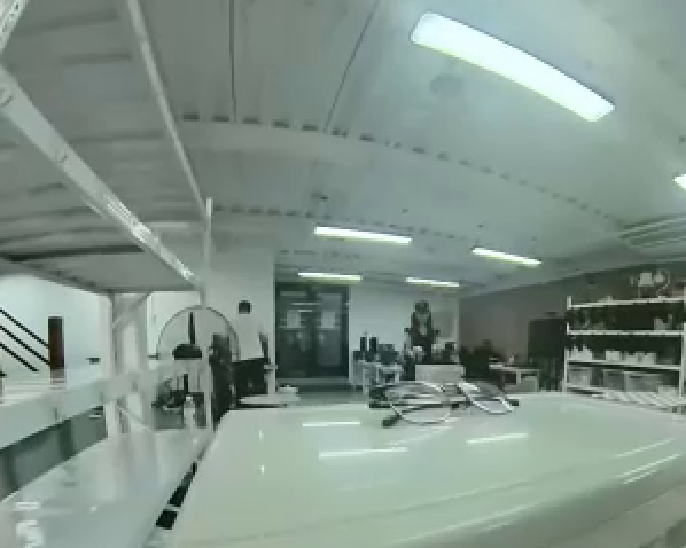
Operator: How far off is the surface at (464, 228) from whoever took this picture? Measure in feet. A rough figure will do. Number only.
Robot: 16
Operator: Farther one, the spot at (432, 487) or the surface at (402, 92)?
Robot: surface at (402, 92)
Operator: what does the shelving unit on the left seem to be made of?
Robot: white painted metal
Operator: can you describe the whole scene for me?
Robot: it's an indoor workshop or lab-like room with a pale ceiling and long bright lights. a pair of glasses rests on a shiny white surface up front, with metal shelving on the left and more stocked shelves on the right. a person in a light top stands further back near a dark doorway.
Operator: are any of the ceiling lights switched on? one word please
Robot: yes
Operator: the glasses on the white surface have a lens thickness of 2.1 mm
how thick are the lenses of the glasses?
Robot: the lenses are 2.1 mm thick.
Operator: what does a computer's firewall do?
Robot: filters network traffic to block unwanted connections
